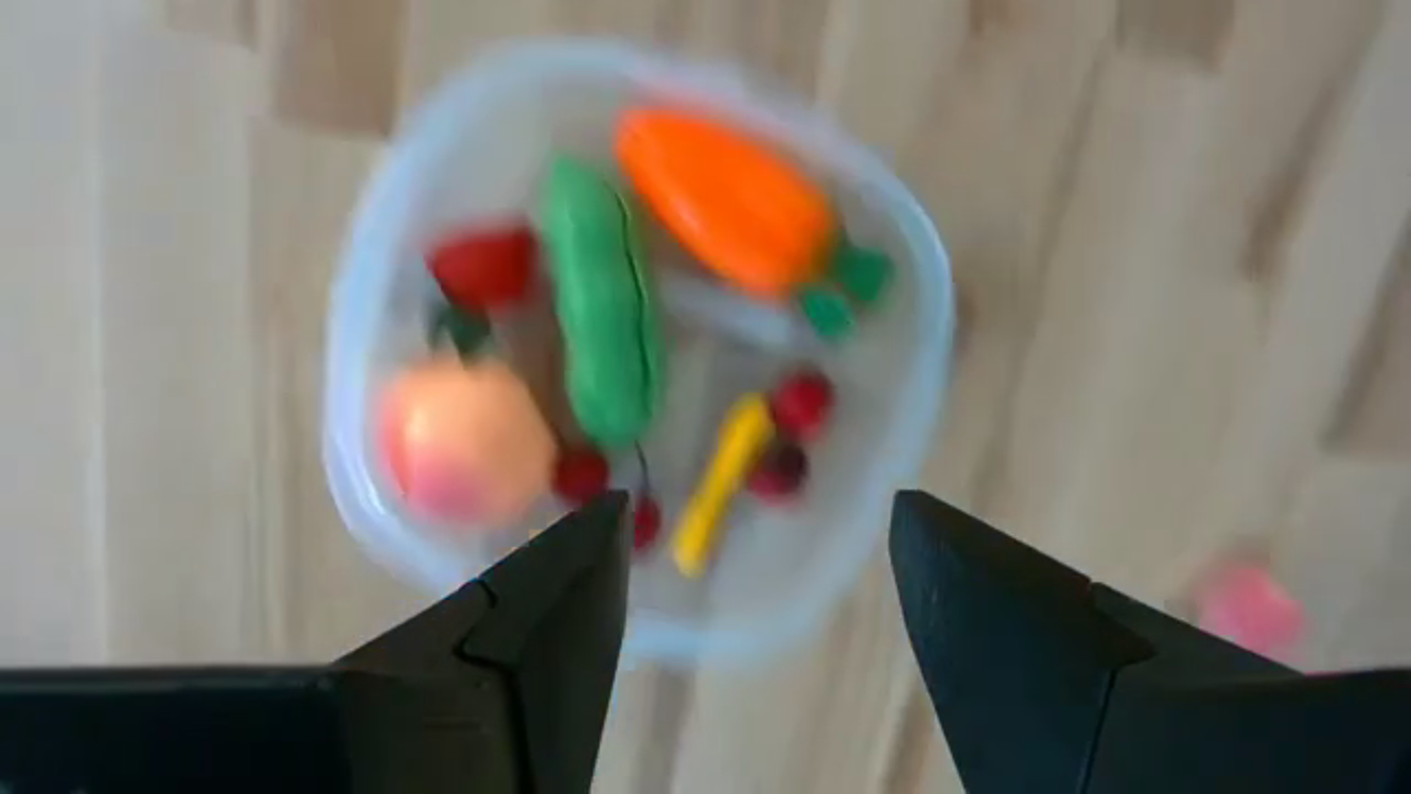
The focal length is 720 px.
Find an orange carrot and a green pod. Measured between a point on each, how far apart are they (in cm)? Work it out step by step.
Orange carrot: at (728, 195), depth ~ 19.9 cm
Green pod: at (607, 298), depth ~ 20.4 cm
Offset in the image plane ~ 4.4 cm
Depth offset = 20.4 - 19.9 = 0.5 cm
Total distance = sqrt(offset in the image plane**2 + depth offset**2) = sqrt(4.4**2 + 0.5**2) = 4.4 cm
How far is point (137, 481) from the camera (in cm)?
25.5
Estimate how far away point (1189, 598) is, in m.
0.297
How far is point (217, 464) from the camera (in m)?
0.255
